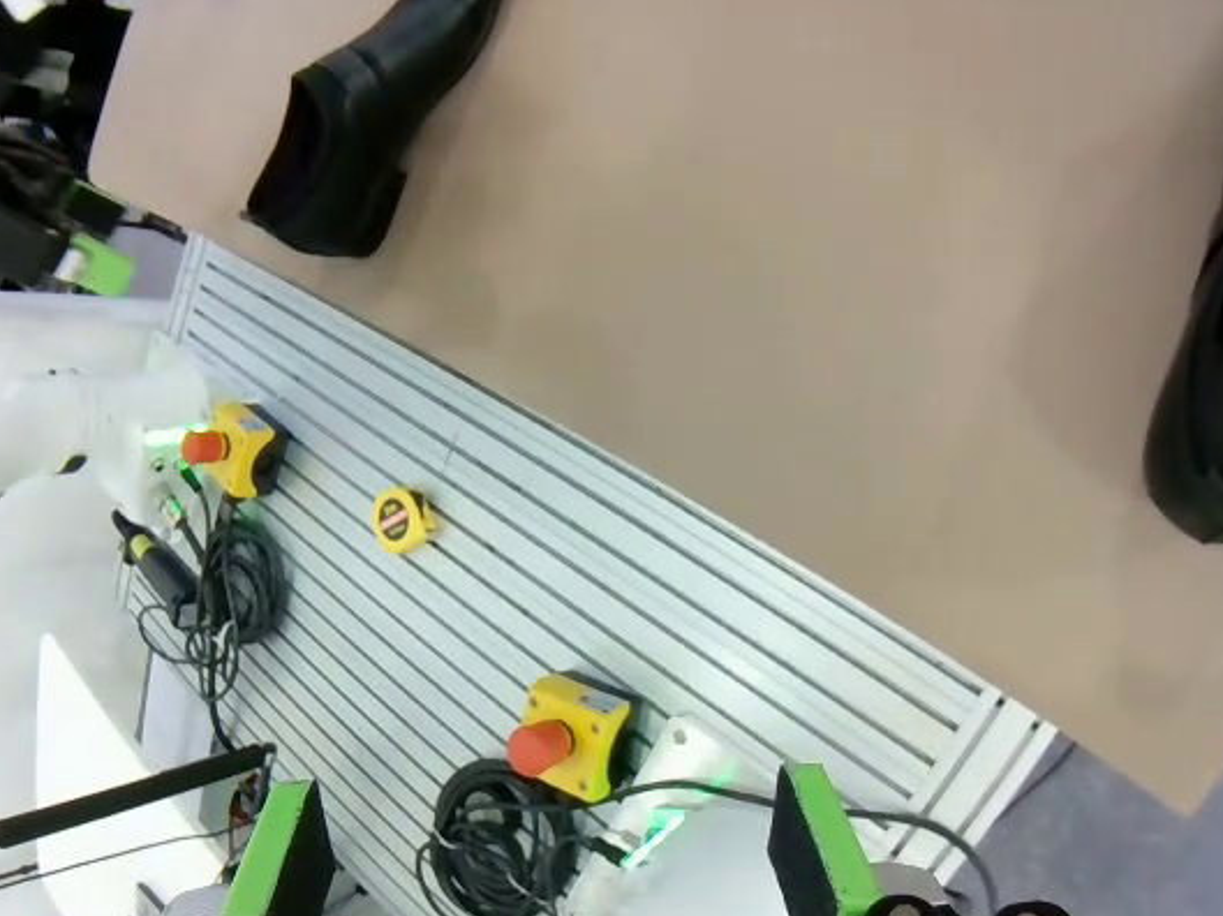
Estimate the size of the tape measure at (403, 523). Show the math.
Physical size ≈ 6.0 cm
Edges: (387, 491), (415, 547)
Apparent size = sqrt((415 - 387)^2 + (547 - 491)^2) = 63 px
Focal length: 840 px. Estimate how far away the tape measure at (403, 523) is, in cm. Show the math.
Distance from the camera = focal length * physical size / apparent size = 840 * 6.0 / 63 = 80.0 cm
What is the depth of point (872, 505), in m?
0.405
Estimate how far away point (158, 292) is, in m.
2.426
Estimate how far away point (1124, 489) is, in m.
0.327
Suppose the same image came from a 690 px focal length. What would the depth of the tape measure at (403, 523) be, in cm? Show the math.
Distance from the camera = focal length * physical size / apparent size = 690 * 6.0 / 63 = 65.7 cm
